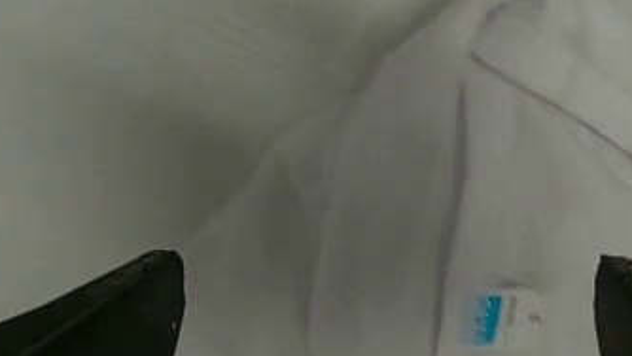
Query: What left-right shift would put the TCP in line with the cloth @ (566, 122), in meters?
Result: right by 0.06 m
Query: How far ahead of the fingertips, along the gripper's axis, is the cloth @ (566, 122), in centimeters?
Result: 9 cm
